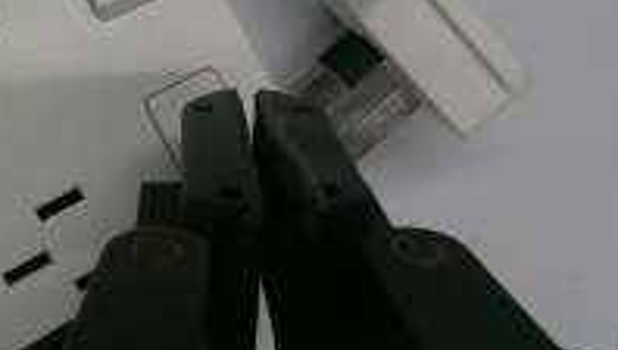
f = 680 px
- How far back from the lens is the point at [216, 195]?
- Approximately 7.4 cm.
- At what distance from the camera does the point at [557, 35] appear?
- Approximately 17.4 cm.
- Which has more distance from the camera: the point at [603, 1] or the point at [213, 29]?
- The point at [603, 1].
